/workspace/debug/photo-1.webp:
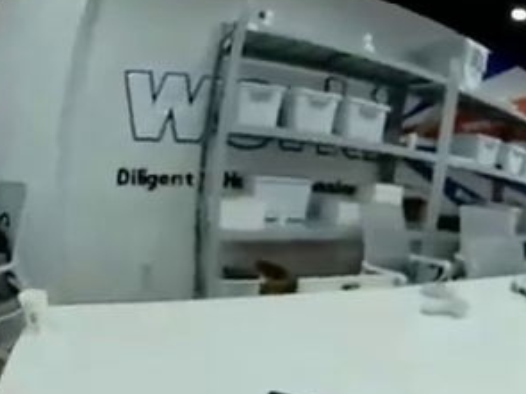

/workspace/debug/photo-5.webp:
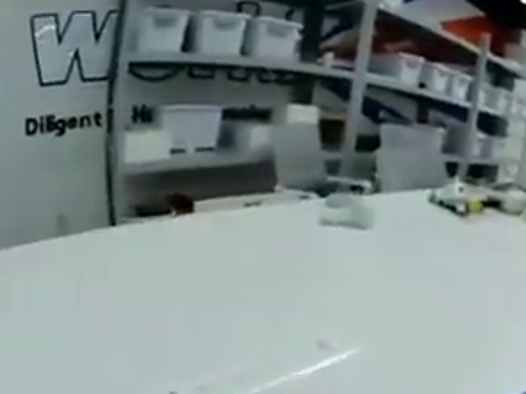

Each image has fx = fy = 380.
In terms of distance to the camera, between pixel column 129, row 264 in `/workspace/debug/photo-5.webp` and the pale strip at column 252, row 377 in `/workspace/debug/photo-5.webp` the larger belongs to pixel column 129, row 264 in `/workspace/debug/photo-5.webp`.
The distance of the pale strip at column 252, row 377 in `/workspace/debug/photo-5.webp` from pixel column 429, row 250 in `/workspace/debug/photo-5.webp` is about 55 cm.
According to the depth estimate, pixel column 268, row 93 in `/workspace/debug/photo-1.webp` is 205 cm from the camera.
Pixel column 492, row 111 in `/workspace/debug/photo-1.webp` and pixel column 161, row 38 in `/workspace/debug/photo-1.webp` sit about 269 cm from each other.
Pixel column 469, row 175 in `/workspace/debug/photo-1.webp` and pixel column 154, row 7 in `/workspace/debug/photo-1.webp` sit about 312 cm from each other.
